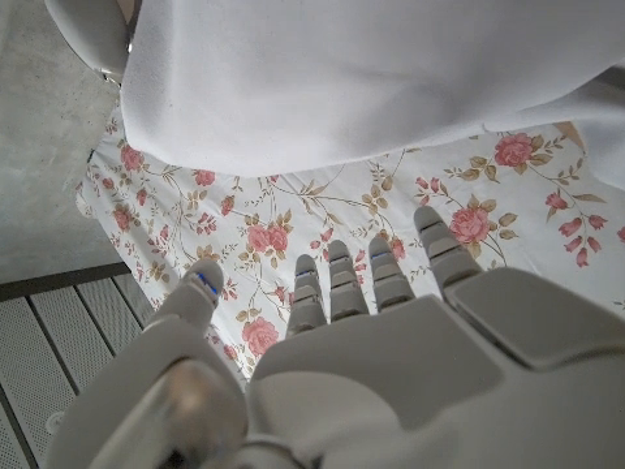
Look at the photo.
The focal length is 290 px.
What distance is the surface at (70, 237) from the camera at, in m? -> It's roughly 1.194 meters from the lens.
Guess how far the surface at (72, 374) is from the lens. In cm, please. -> Its depth is about 108.4 centimeters.
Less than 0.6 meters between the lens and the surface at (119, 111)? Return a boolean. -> false
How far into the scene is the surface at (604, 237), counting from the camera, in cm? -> 45.7 centimeters or so.
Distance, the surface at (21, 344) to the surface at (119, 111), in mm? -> That's roughly 973 millimeters.
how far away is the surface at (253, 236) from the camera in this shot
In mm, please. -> The depth is 640 millimeters.
